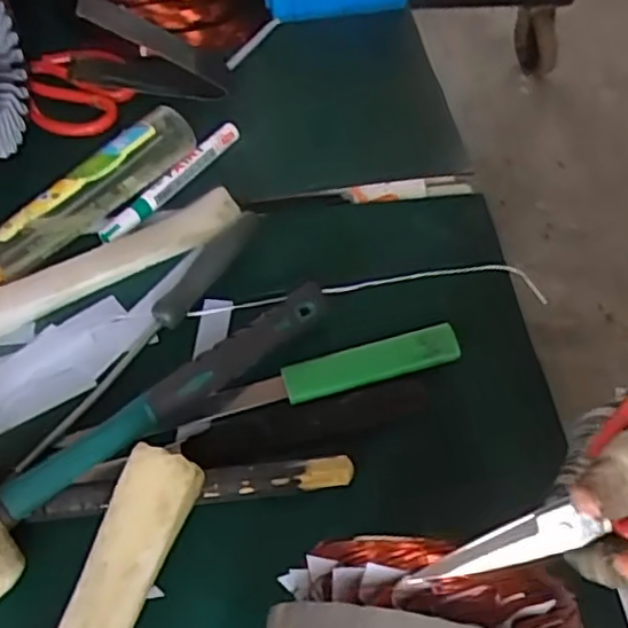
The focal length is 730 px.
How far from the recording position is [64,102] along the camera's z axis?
0.610m

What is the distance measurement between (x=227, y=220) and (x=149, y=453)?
199 mm

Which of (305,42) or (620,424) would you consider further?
(305,42)

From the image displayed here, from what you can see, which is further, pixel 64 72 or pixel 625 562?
pixel 64 72

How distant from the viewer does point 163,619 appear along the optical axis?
0.405 m

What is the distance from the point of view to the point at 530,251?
1.451 meters

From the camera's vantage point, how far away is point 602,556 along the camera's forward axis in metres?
0.262

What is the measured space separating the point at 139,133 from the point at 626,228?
1.193 meters

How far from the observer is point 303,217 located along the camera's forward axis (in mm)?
554

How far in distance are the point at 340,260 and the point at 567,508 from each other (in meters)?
0.301

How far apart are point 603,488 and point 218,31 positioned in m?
0.537

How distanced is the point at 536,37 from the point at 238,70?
1.191 m

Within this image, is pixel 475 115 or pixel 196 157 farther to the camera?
pixel 475 115

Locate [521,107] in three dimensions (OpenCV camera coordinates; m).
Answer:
(0.450, -0.446, 1.605)

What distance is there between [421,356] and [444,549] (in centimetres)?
19.9

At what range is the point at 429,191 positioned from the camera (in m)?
0.580

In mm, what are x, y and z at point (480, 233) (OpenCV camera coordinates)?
(122, -59, 540)

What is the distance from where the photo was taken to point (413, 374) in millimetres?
479

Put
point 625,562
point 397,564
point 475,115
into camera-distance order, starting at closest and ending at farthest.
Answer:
1. point 625,562
2. point 397,564
3. point 475,115

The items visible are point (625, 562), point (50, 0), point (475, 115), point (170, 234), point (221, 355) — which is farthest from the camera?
point (475, 115)

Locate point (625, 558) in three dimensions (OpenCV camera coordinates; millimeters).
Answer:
(112, 88, 259)

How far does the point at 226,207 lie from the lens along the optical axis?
53.8 centimetres

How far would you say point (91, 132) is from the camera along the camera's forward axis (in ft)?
1.965
